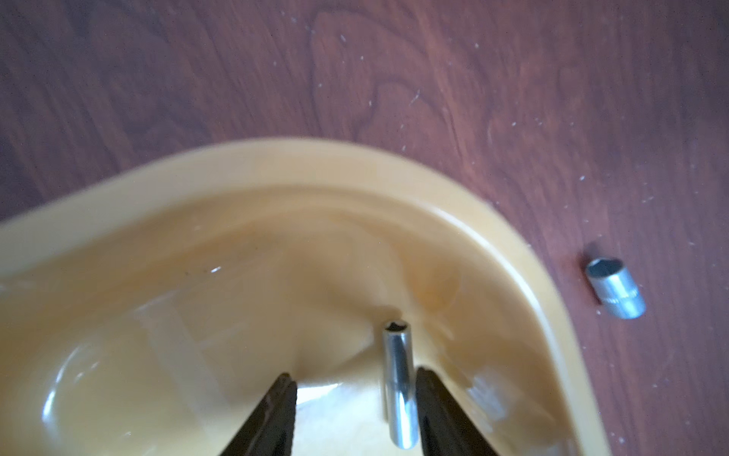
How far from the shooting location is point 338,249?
0.328 ft

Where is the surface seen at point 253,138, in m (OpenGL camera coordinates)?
(-0.040, 0.032, -0.095)

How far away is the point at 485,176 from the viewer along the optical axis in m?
0.109

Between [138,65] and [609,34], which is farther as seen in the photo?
[609,34]

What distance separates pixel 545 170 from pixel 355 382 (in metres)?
0.119

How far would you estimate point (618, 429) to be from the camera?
5.32 inches

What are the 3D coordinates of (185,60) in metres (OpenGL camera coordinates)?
(-0.061, 0.055, -0.089)

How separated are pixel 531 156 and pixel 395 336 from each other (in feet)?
0.304

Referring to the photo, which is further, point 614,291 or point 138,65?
point 614,291

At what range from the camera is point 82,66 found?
0.085 m

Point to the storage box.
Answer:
(394,169)

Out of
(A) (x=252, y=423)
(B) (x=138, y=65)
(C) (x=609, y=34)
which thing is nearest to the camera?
(A) (x=252, y=423)

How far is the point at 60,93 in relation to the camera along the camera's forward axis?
85 millimetres

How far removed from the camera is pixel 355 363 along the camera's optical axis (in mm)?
107

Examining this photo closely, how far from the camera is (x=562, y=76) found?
109mm

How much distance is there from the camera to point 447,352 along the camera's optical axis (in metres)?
0.110

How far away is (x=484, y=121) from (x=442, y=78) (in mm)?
24
